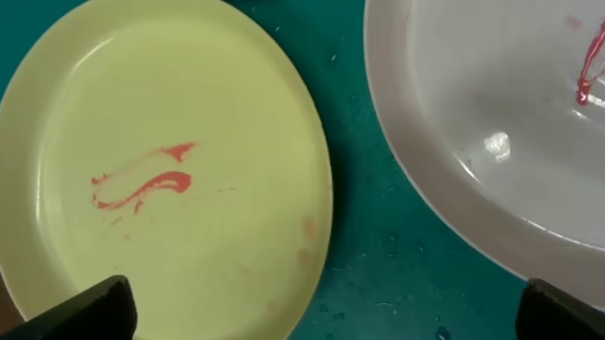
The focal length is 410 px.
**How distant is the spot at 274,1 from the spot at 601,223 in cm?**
15.7 cm

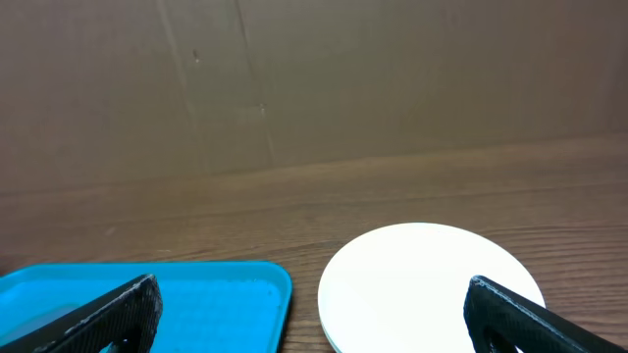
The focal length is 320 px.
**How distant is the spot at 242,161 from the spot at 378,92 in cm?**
29.4 cm

